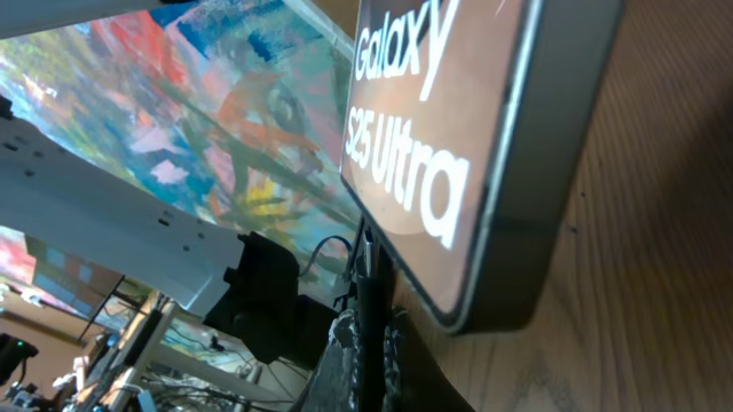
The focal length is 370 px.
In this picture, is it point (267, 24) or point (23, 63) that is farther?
point (23, 63)

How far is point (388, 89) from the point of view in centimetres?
6.9

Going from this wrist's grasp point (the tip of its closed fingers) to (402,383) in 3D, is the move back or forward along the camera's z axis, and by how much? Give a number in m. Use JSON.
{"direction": "back", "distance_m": 0.032}

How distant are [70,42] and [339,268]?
3.359 feet

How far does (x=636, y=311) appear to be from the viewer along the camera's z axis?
0.725 feet

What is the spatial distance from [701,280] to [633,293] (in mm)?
33

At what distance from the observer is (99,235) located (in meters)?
0.260

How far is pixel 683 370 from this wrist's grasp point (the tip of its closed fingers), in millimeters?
198

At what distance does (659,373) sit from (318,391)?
22.3cm

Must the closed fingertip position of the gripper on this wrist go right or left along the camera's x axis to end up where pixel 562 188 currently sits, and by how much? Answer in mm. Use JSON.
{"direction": "right", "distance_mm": 19}

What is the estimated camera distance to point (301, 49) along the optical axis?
786 millimetres

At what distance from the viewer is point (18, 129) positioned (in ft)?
0.866

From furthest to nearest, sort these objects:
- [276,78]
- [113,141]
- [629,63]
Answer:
[113,141]
[276,78]
[629,63]

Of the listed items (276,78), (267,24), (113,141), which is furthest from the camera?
(113,141)

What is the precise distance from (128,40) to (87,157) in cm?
59.3

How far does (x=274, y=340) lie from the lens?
0.328 m

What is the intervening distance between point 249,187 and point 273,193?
0.080 meters

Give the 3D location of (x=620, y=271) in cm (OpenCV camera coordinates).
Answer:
(16.9, 4.4, 24.1)

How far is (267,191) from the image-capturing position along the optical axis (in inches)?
46.48

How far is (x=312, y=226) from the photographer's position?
1.267 m

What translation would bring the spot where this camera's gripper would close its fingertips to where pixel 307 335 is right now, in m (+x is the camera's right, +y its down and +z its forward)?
(-0.051, 0.088, 0.250)

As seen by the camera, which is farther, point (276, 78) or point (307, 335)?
point (276, 78)

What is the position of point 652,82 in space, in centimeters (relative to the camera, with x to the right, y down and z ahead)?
(23.9, -10.0, 30.3)

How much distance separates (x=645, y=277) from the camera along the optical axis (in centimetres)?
22.8

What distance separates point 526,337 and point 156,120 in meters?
1.091

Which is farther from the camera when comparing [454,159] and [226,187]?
[226,187]

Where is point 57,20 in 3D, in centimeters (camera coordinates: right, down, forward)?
(-17.2, -10.4, 20.7)
